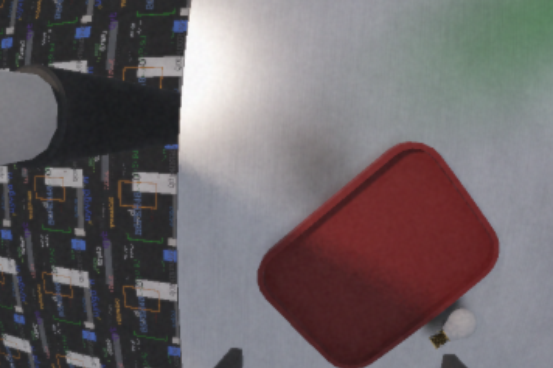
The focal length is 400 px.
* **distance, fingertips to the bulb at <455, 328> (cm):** 20.2
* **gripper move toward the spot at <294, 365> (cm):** left: 3.2, down: 11.8 and forward: 18.1
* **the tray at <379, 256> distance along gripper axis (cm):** 17.8
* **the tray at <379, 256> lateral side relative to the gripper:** right
